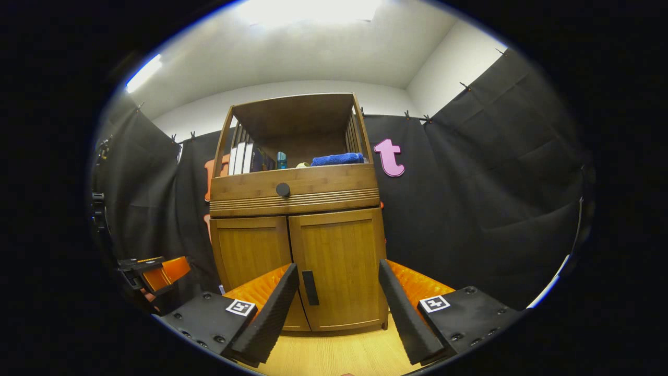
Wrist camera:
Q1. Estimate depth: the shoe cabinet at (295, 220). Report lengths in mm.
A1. I'd estimate 478 millimetres.

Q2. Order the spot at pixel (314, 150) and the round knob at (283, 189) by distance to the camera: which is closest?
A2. It's the round knob at (283, 189).

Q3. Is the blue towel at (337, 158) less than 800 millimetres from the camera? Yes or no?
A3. Yes.

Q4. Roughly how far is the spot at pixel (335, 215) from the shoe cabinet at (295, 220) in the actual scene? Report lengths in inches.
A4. Looks like 4.7 inches.

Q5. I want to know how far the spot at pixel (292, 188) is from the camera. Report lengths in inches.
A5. Around 19.7 inches.

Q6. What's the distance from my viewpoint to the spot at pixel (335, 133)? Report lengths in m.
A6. About 1.002 metres.

